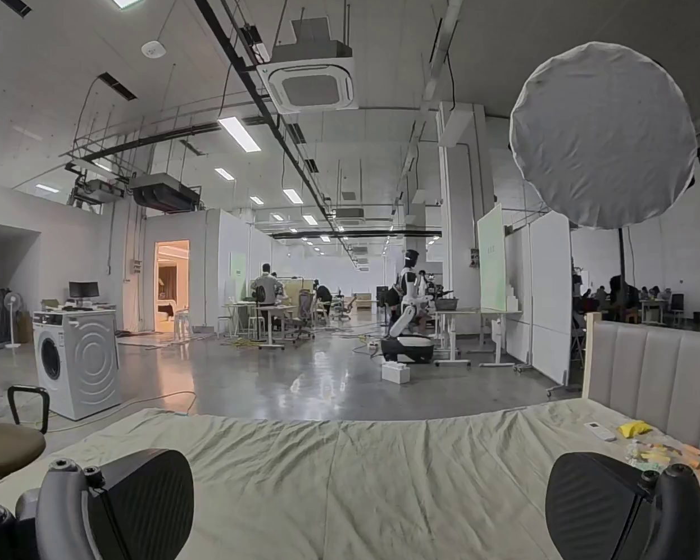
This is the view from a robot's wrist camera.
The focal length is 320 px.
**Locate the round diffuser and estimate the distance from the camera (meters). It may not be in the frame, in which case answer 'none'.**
column 604, row 135, 0.92 meters

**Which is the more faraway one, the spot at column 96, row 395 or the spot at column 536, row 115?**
the spot at column 96, row 395

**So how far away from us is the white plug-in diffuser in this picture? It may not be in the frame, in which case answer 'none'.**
none

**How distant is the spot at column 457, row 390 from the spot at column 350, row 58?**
about 3.50 meters

